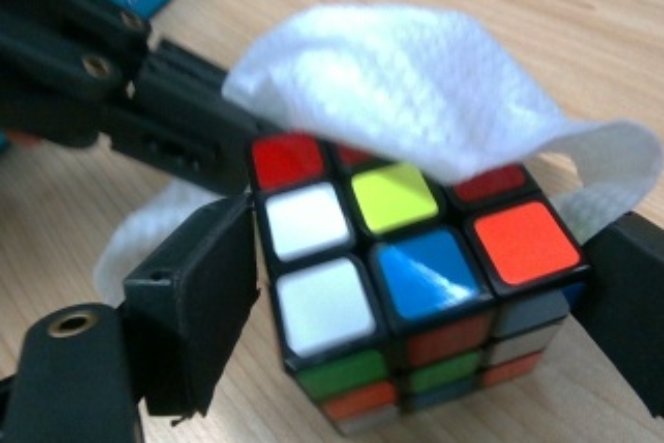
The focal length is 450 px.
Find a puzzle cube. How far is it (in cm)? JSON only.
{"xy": [423, 272], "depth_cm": 7.0}
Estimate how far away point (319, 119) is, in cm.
8.3
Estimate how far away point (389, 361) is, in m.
0.071
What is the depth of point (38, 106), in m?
0.086
